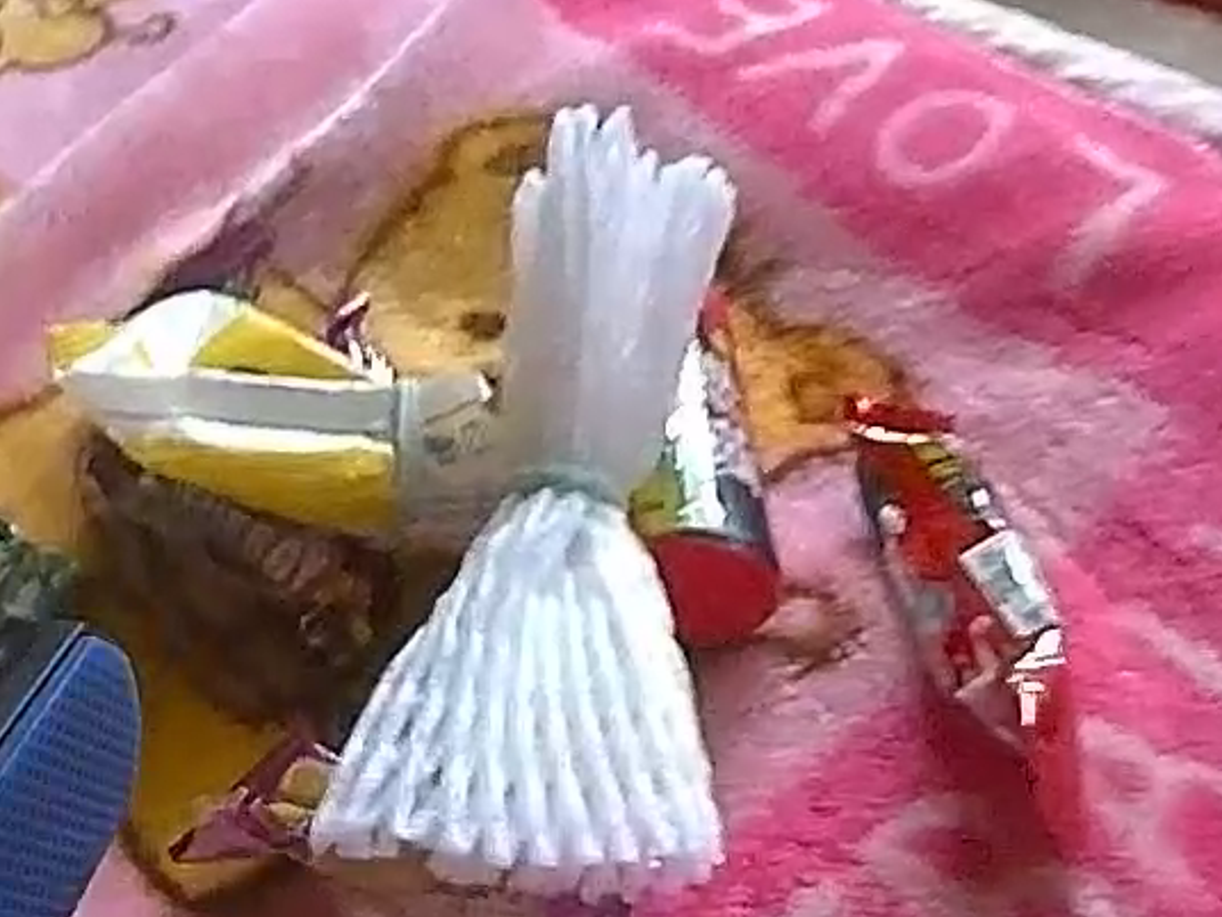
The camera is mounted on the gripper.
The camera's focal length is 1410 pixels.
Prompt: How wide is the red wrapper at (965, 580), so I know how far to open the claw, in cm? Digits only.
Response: 2.7

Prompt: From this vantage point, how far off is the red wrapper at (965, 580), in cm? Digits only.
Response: 24.3

